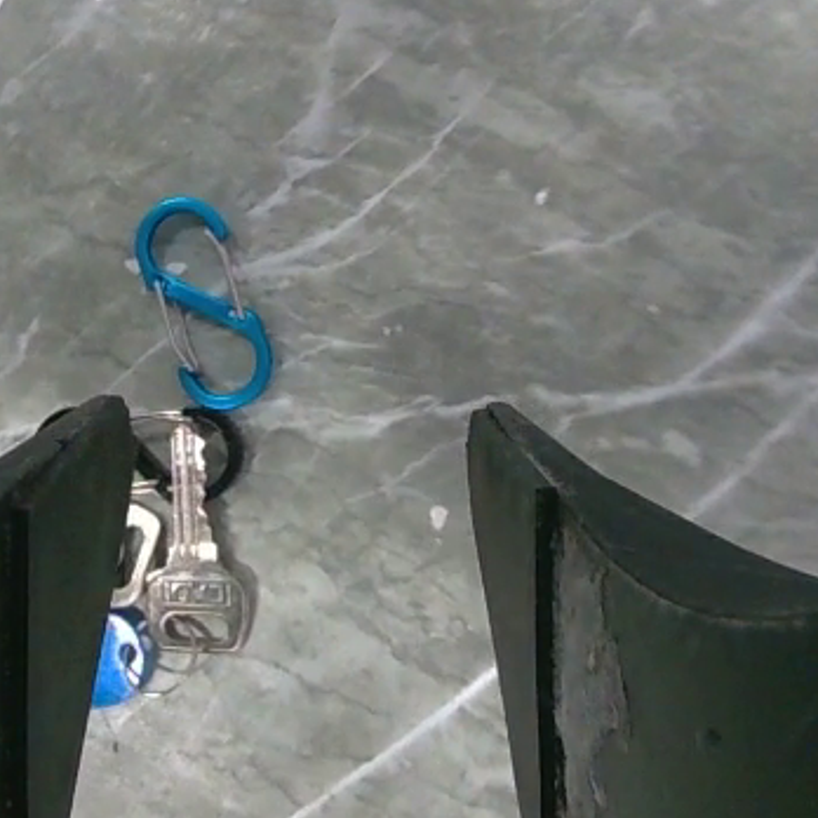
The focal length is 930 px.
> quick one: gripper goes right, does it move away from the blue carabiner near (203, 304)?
Yes
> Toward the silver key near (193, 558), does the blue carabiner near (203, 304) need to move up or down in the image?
Down
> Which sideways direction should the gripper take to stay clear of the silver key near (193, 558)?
Right
